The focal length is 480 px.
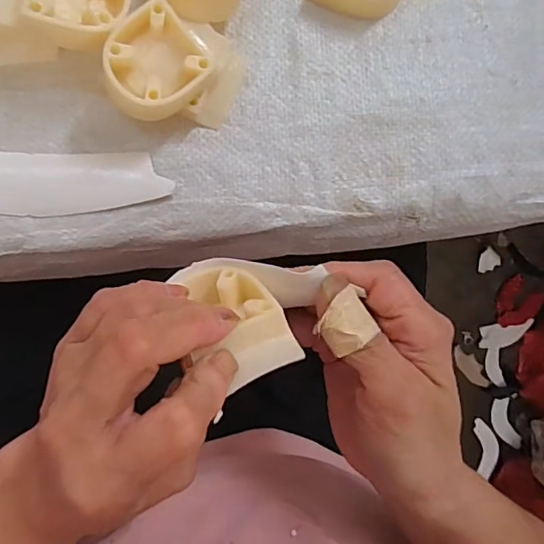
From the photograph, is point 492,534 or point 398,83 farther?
point 398,83

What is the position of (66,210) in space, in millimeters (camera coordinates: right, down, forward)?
(-115, -35, 258)

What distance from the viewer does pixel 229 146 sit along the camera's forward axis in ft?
0.89

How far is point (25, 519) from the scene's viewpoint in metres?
0.21

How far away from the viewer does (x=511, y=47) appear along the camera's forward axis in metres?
0.29

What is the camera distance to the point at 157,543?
256mm

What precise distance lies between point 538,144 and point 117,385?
27.4 cm

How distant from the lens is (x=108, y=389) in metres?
0.16

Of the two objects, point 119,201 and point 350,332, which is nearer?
point 350,332

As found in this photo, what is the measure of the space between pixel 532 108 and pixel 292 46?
0.492 feet

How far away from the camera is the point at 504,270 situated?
1.06 meters

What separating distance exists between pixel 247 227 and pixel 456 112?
0.14 metres

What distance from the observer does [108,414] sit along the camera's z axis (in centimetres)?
16.4

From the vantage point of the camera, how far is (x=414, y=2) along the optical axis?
27.9 centimetres

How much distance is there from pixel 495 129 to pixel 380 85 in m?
0.07

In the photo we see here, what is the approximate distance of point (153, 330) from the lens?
16.4 centimetres

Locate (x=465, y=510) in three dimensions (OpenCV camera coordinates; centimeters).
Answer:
(8.5, 10.4, 23.1)

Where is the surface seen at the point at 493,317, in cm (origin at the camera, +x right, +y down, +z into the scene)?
(46.5, 9.0, 106.9)

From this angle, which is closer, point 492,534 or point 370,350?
point 370,350

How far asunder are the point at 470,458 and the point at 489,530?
0.99 m

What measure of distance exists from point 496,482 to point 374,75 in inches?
41.86

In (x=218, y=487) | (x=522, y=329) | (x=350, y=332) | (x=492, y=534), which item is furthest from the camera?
(x=522, y=329)

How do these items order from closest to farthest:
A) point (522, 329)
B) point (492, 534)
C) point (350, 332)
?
point (350, 332)
point (492, 534)
point (522, 329)
